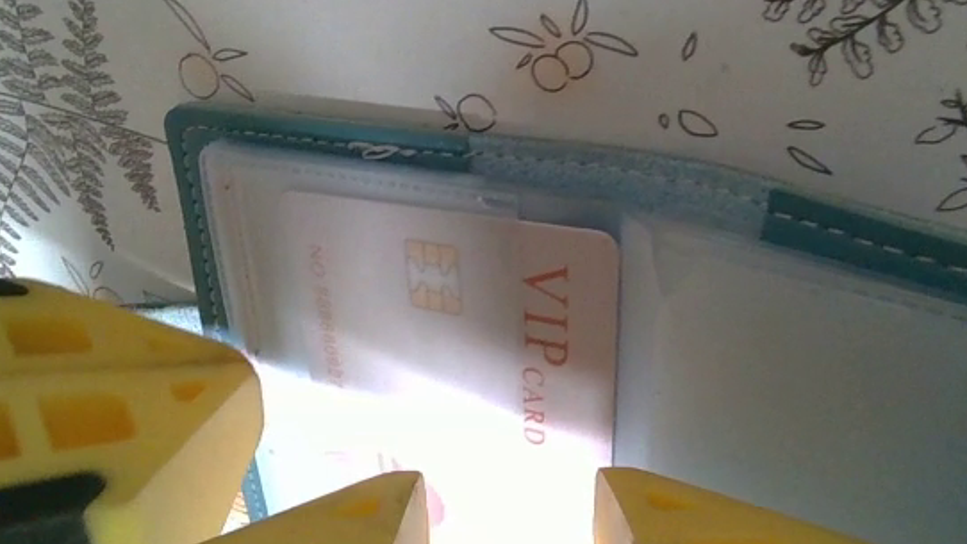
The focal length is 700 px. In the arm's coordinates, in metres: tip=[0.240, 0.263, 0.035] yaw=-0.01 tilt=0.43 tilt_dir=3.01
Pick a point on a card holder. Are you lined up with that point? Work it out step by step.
Card holder: at (841, 364)
Going straight down, the gripper lands at: (547, 441)
Gap right in the image ~ 0.037 m
Gap up in the image ~ 0.019 m
Image right, in the arm's axes = (cos(yaw), sin(yaw)) = (cos(-0.01), sin(-0.01)) = (1.000, -0.010)
Image up, in the arm's axes = (-sin(yaw), cos(yaw)) = (0.010, 1.000)
Move = gap right * image right + gap up * image up = 0.037 * (1.000, -0.010) + 0.019 * (0.010, 1.000) = (0.037, 0.019) m
Goal = tip + move = (0.240, 0.263) + (0.037, 0.019) = (0.277, 0.282) m
Distance to move = sqrt(0.037**2 + 0.019**2) = 0.042 m
Lined up (within 0.02 m)? 0.042 >= 0.02, so no
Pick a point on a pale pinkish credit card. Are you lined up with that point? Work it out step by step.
Pale pinkish credit card: at (452, 332)
Going straight down, the gripper lands at: (547, 441)
Gap right in the image ~ -0.015 m
Gap up in the image ~ 0.016 m
Image right, in the arm's axes = (cos(yaw), sin(yaw)) = (cos(-0.01), sin(-0.01)) = (1.000, -0.010)
Image up, in the arm's axes = (-sin(yaw), cos(yaw)) = (0.010, 1.000)
Move = gap right * image right + gap up * image up = -0.015 * (1.000, -0.010) + 0.016 * (0.010, 1.000) = (-0.015, 0.016) m
Goal = tip + move = (0.240, 0.263) + (-0.015, 0.016) = (0.225, 0.279) m
Distance to move = sqrt((-0.015)**2 + 0.016**2) = 0.022 m
Lined up (within 0.02 m)? 0.022 >= 0.02, so no
